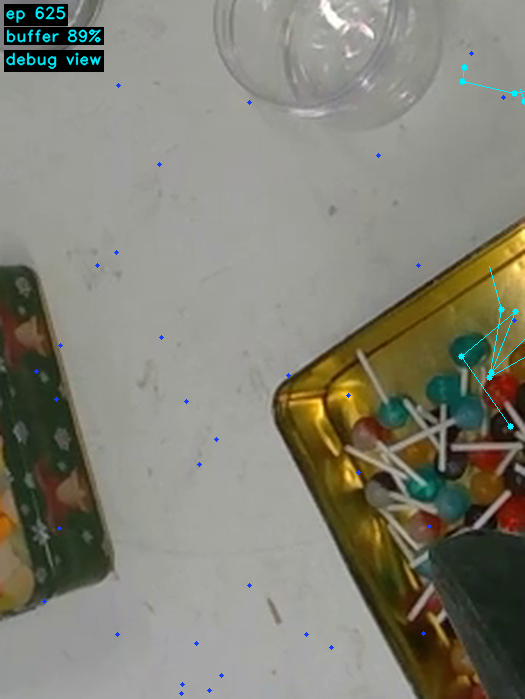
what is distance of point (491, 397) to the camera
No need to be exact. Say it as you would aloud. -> sixteen inches
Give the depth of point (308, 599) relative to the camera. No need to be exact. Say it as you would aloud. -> eighteen inches
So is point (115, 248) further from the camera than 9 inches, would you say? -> yes
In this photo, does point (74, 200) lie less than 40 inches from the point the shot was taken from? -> yes
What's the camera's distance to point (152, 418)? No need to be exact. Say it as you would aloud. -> twenty inches
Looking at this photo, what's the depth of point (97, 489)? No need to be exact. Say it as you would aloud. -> twenty-one inches
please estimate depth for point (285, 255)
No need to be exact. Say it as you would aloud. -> eighteen inches
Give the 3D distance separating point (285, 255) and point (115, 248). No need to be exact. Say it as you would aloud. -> four inches
